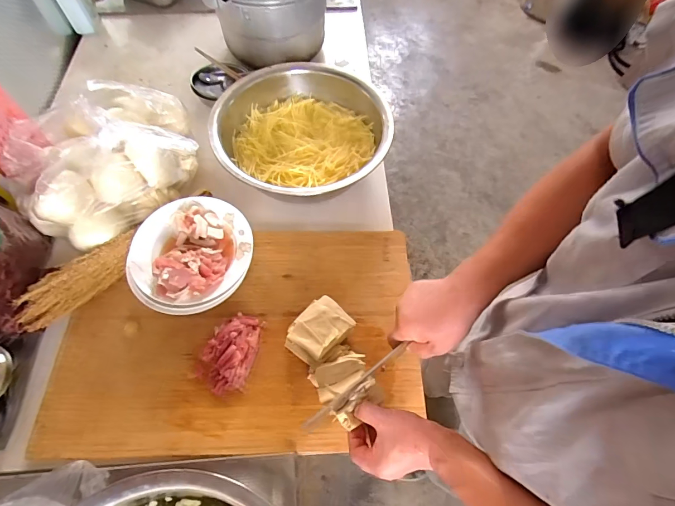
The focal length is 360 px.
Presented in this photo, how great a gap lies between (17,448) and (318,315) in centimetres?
50.2

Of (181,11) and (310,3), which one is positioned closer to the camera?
(310,3)

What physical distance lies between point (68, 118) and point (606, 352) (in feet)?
3.167

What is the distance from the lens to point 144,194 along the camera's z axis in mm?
681

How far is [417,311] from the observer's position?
17.53 inches

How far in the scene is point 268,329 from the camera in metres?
0.617

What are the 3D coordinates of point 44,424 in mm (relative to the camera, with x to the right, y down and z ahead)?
(-439, 257, 546)

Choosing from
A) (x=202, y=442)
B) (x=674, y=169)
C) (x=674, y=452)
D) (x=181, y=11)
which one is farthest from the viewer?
(x=181, y=11)

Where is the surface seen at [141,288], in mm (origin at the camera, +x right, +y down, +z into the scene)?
(-322, 59, 598)

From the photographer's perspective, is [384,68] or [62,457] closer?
[62,457]

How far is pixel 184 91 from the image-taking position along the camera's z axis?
0.938 meters

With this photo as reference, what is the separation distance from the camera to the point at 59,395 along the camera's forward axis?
563mm

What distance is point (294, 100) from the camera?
868mm

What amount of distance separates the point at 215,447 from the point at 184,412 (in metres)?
0.071

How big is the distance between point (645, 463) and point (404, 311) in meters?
0.258

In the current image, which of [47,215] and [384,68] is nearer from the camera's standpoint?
[47,215]

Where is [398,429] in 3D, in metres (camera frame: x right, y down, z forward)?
(0.077, 0.222, 0.457)

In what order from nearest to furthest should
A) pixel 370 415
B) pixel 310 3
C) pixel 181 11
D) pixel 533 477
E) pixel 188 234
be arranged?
pixel 533 477, pixel 370 415, pixel 188 234, pixel 310 3, pixel 181 11

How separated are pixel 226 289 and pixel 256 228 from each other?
0.156 meters

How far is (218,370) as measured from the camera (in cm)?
57.0

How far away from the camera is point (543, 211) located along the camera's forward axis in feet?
1.321

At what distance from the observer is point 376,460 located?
0.452 m

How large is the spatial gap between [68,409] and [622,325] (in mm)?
697
